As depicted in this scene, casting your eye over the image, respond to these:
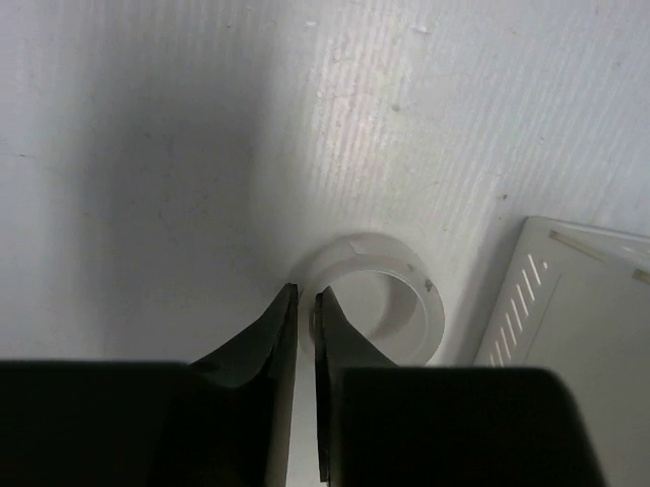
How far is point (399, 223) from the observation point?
149 millimetres

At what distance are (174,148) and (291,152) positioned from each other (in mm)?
39

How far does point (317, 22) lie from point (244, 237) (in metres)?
0.075

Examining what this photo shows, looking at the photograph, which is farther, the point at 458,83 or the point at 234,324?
the point at 234,324

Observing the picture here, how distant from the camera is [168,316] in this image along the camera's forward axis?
151mm

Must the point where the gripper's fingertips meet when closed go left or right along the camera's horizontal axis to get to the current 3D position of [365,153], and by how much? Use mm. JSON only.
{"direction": "right", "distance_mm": 20}

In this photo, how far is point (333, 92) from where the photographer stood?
0.130 metres

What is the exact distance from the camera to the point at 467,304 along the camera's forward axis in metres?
0.164

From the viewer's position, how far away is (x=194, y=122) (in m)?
0.129

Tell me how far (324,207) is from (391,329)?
5.8cm

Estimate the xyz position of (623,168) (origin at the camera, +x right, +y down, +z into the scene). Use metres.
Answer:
(0.114, -0.031, 0.151)

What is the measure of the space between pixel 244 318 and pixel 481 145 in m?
0.109

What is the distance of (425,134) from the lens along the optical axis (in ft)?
0.453

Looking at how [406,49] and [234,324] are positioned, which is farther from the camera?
[234,324]

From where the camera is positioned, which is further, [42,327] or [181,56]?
[42,327]

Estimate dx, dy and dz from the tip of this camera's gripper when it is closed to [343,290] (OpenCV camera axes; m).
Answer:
(0.013, -0.001, 0.005)

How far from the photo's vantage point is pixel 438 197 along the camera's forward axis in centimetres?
14.7

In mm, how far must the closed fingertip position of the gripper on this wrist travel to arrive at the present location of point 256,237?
28

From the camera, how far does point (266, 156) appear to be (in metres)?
0.135

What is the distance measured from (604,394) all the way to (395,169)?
93 millimetres

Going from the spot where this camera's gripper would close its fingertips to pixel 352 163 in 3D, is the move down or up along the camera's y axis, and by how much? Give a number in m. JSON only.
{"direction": "up", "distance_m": 0.046}

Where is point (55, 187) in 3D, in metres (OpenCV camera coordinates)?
(-0.090, -0.021, 0.131)

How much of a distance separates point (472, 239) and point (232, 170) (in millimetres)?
94

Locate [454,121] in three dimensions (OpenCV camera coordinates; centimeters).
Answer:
(4.5, -4.5, 13.8)

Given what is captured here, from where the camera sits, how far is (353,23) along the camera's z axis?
0.124m
